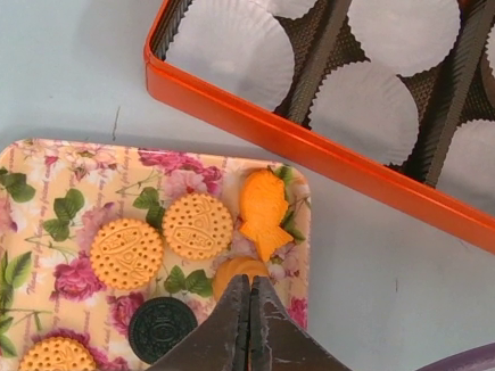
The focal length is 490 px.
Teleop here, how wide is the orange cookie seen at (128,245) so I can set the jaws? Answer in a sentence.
The width across the orange cookie seen at (128,245) works out to 46 millimetres.

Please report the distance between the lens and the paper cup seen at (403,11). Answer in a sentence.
The picture puts the paper cup seen at (403,11) at a depth of 378 millimetres.

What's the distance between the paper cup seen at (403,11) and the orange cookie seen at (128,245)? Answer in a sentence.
In the real scene, the paper cup seen at (403,11) and the orange cookie seen at (128,245) are separated by 274 millimetres, point to point.

